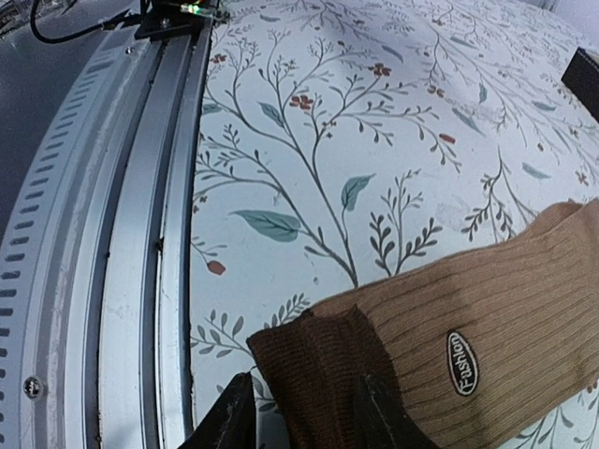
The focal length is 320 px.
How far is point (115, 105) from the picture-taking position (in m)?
0.20

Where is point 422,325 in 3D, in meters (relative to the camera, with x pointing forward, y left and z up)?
(0.114, -0.047, -0.040)

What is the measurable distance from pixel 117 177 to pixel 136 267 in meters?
0.06

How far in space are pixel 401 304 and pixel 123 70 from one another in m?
0.27

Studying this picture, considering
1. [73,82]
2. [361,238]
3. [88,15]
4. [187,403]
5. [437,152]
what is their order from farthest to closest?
[88,15]
[73,82]
[437,152]
[361,238]
[187,403]

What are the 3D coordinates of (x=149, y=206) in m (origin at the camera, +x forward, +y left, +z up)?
(0.152, 0.078, 0.008)

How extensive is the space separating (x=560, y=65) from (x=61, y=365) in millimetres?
541

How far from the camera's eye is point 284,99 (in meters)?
0.20

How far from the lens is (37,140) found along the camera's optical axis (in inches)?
7.13

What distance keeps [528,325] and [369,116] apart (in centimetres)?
14.9

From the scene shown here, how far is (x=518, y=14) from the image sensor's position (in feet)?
1.23

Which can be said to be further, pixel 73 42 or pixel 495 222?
pixel 73 42

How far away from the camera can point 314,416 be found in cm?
9.5

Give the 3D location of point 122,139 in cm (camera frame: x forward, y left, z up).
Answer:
(17.8, 11.5, 5.3)

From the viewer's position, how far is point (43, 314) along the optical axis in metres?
0.12

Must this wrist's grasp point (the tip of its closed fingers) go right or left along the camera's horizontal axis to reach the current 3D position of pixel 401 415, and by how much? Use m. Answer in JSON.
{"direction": "right", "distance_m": 0.023}

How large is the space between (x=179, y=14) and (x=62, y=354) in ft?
1.05

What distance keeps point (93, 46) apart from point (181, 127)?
0.22 m

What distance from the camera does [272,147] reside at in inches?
6.85

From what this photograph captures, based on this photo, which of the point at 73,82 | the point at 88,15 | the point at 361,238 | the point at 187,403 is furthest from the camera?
the point at 88,15

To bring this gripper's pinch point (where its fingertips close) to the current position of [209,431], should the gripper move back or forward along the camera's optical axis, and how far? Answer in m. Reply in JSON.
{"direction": "back", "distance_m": 0.033}

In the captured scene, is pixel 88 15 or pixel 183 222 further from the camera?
pixel 88 15

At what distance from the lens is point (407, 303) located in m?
0.12

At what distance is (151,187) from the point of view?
0.520ft

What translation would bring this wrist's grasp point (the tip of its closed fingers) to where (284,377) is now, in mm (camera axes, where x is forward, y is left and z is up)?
(10, 7, -2)

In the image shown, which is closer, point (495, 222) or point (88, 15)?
point (495, 222)

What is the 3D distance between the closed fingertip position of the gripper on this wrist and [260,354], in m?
0.02
